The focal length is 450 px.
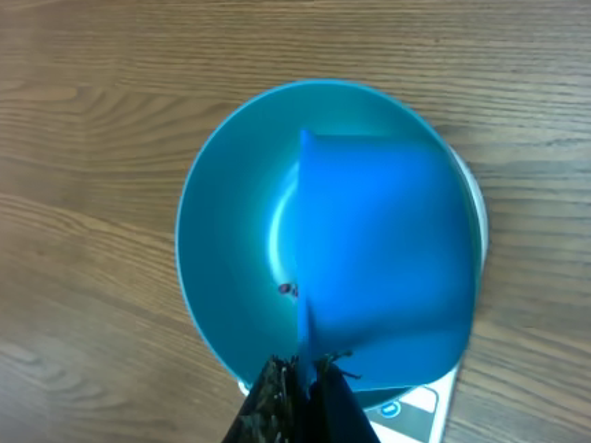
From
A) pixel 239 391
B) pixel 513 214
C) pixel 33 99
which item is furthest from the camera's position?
pixel 33 99

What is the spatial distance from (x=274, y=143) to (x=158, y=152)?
168 mm

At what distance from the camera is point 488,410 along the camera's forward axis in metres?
0.278

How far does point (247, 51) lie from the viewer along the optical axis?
35.8cm

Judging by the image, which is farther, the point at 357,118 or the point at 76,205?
the point at 76,205

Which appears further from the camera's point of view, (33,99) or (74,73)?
(33,99)

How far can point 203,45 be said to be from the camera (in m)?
0.378

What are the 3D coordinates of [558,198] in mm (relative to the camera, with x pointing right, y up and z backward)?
(158, 14, -259)

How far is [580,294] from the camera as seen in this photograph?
255mm

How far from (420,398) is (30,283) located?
0.415m

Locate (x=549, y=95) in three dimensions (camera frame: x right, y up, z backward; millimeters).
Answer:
(154, 76, -261)

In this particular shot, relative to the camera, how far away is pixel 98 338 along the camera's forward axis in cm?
43.5

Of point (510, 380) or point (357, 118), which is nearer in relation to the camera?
point (357, 118)

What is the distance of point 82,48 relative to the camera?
0.443m

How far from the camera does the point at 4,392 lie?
1.651 ft

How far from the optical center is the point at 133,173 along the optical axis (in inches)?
16.28

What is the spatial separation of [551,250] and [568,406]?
0.309 feet

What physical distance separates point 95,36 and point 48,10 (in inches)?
3.13

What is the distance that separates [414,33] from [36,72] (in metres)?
0.396

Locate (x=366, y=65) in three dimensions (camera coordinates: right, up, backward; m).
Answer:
(0.051, 0.111, -0.313)

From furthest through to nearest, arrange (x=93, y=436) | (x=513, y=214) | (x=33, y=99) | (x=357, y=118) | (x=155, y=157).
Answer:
1. (x=33, y=99)
2. (x=93, y=436)
3. (x=155, y=157)
4. (x=513, y=214)
5. (x=357, y=118)

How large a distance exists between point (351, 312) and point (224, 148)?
17.4 cm

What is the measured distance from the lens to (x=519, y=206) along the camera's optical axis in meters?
0.270
